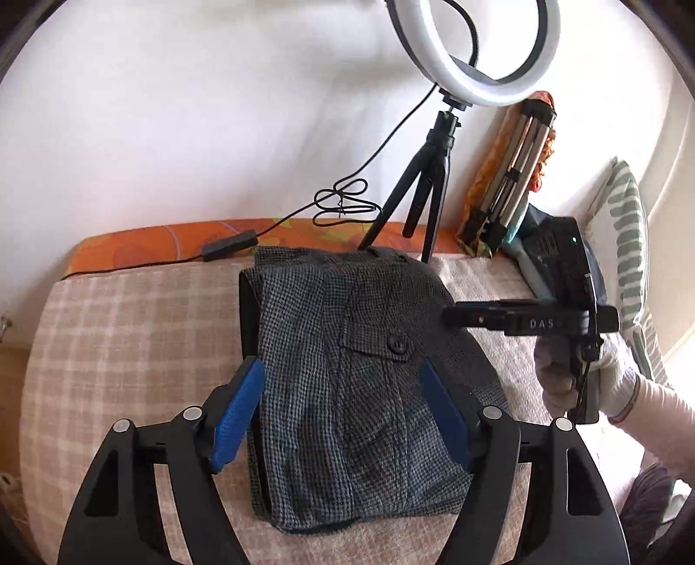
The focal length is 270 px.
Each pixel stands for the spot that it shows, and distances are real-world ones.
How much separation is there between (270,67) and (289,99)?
4.5cm

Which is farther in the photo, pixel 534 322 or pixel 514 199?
pixel 514 199

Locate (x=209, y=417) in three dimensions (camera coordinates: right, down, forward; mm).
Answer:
(-43, 41, 71)

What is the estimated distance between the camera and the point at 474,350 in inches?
7.99

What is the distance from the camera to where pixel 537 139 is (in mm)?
269

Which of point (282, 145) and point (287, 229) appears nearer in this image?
point (282, 145)

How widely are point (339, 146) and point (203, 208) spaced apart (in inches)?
7.50

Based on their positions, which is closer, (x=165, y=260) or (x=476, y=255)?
(x=165, y=260)

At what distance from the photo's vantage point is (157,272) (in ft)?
0.786

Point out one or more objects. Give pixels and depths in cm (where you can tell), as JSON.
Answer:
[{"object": "ring-light tripod", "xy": [417, 191]}, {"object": "pants", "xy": [361, 383]}, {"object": "checked blanket", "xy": [122, 348], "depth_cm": 17.3}]

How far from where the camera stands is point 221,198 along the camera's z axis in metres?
0.300

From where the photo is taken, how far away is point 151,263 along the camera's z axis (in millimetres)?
249

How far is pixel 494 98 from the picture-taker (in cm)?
19.0

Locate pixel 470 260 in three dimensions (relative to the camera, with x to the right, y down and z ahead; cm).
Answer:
(19.8, -4.3, 38.0)

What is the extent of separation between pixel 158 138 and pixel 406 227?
1.140 ft

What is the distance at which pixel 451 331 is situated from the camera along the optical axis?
21.7 centimetres

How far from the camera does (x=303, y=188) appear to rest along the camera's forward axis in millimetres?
327

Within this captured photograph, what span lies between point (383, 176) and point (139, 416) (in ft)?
1.268
